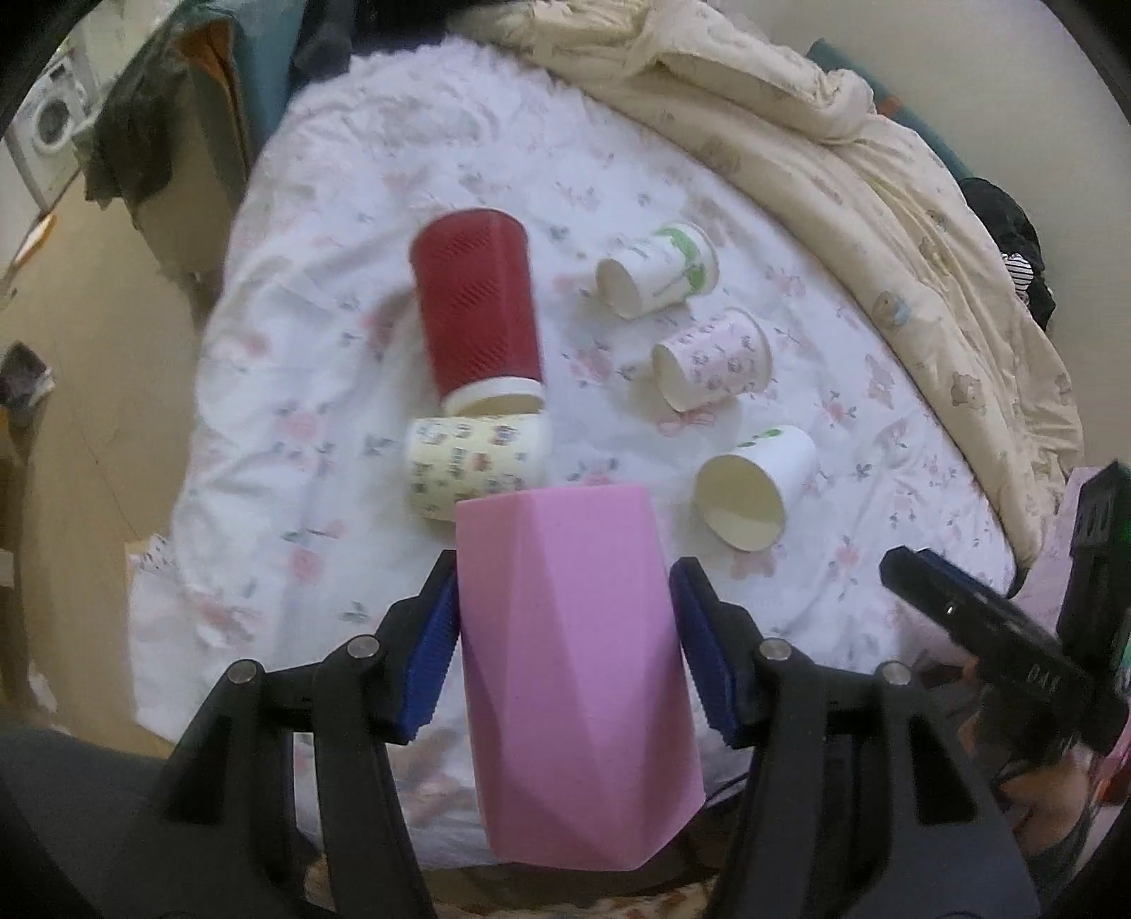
Would you mind estimating how wide the pink-printed cup located at (720, 358) is? -> For the pink-printed cup located at (720, 358), the width is 5.4 cm.
What's the camera depth reading for the pink-printed cup located at (720, 358)? -> Measured from the camera, the pink-printed cup located at (720, 358) is 27.7 cm away.
Tell me the distance between the camera and the cream quilt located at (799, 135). -> The camera is separated from the cream quilt by 44.3 cm.
How far does the camera sit from the white paper cup located at (748, 489)? -> The z-distance from the camera to the white paper cup located at (748, 489) is 25.5 cm.
